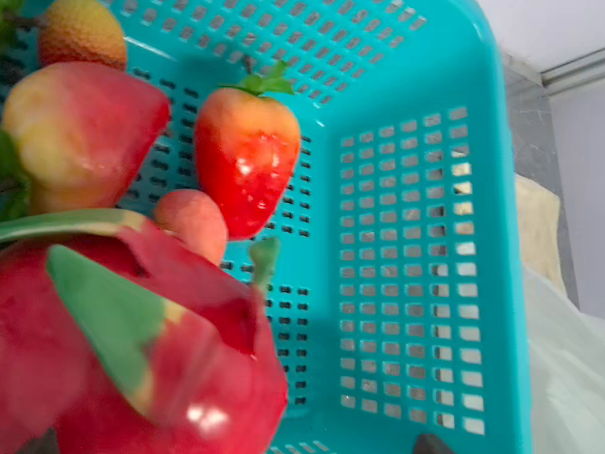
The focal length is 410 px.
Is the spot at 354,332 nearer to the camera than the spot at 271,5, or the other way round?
The spot at 271,5
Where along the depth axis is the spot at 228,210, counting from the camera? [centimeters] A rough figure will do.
Approx. 21 centimetres
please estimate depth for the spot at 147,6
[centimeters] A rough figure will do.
Approx. 20 centimetres
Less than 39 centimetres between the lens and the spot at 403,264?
Yes
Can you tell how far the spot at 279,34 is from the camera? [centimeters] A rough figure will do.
Approx. 23 centimetres
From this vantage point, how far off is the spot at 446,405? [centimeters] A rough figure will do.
Approx. 23 centimetres
